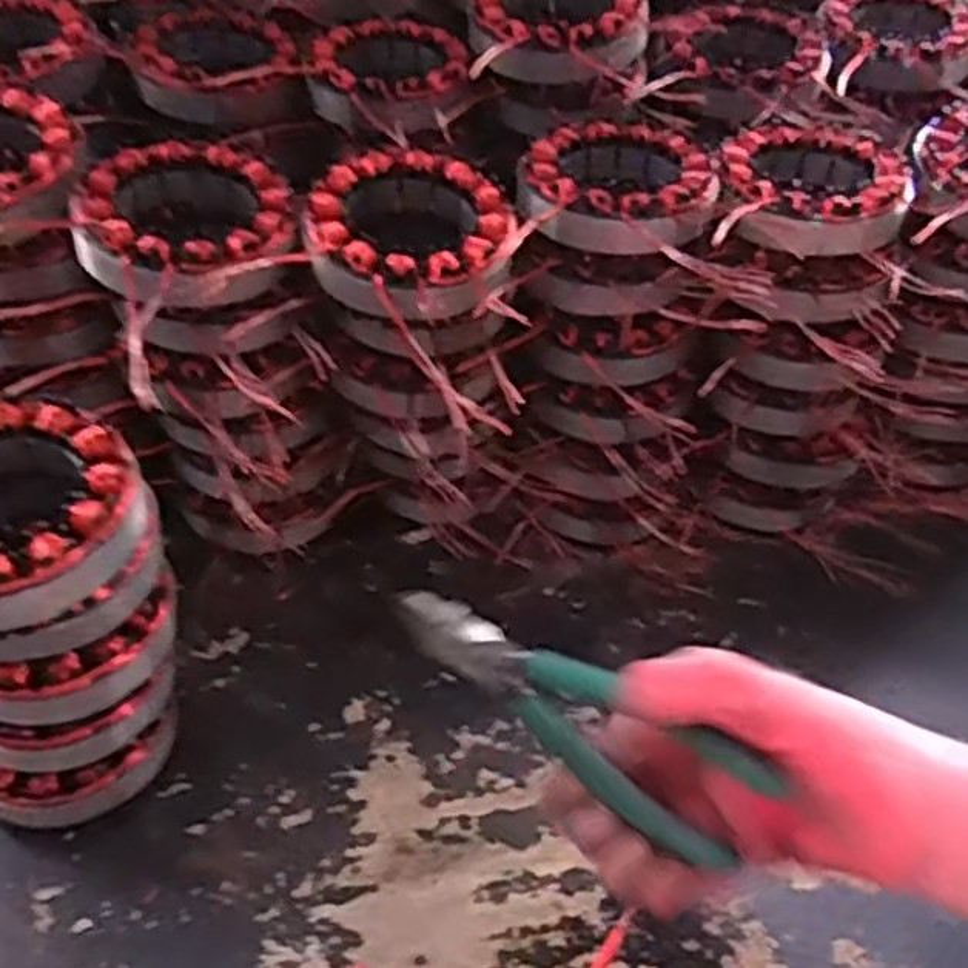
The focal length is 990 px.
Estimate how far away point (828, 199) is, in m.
0.441
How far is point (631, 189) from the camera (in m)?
0.431
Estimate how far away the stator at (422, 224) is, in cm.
41.9
